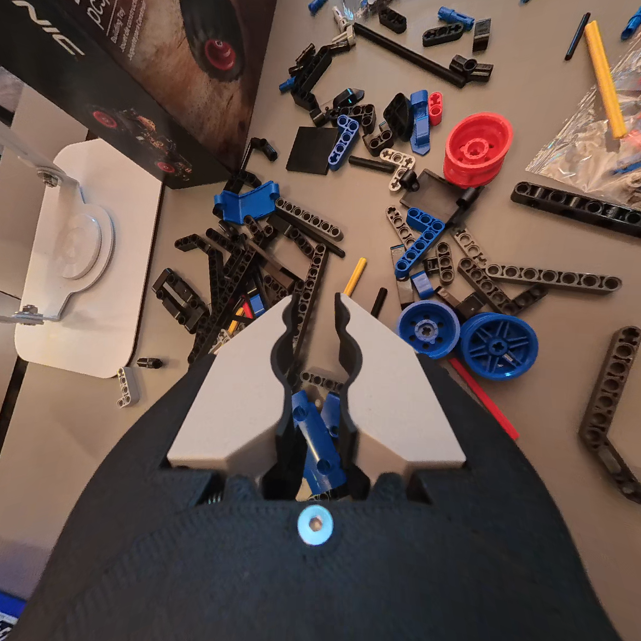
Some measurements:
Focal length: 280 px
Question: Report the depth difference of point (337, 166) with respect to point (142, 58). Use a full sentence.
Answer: Taking point (142, 58) as the reference, point (337, 166) is farther away by 4.6 cm.

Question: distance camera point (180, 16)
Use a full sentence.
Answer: Looking through the camera, point (180, 16) is about 16.2 cm away.

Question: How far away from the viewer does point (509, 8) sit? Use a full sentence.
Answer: By my estimate, point (509, 8) is 17.4 cm from the camera.

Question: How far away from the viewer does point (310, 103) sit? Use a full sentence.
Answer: Seen from the camera, point (310, 103) lies at a depth of 20.4 cm.

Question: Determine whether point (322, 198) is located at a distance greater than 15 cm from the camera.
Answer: yep

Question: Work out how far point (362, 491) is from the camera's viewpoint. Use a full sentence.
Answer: The depth of point (362, 491) is 15.6 cm.

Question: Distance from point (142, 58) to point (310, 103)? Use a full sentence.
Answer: The distance separating point (310, 103) and point (142, 58) is roughly 10.3 cm.

